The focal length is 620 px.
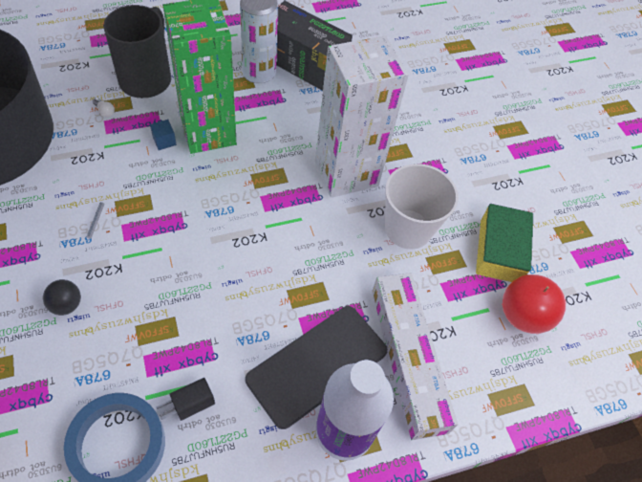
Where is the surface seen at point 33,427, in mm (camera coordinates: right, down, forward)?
(-313, 202, 658)

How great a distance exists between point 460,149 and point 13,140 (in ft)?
2.023

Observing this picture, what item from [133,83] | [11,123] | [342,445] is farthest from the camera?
[133,83]

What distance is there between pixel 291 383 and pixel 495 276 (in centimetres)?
29.8

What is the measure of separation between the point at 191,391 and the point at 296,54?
0.532 meters

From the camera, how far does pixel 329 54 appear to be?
71.1 cm

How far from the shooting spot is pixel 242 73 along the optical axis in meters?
0.966

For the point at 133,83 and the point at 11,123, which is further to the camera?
the point at 133,83

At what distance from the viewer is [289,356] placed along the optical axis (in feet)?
2.353

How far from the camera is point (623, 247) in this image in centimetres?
84.8

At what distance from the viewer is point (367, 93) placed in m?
0.694

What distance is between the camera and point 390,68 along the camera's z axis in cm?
69.4

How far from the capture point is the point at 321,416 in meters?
0.618

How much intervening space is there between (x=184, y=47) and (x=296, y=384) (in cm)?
41.1

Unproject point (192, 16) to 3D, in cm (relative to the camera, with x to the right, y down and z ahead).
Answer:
(-15.4, -26.8, 73.2)

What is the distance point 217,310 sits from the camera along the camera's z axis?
0.749 metres

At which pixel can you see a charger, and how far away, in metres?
[189,400], 0.657 metres

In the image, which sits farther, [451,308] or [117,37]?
[117,37]

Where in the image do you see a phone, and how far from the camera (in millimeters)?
(311, 365), 713 millimeters
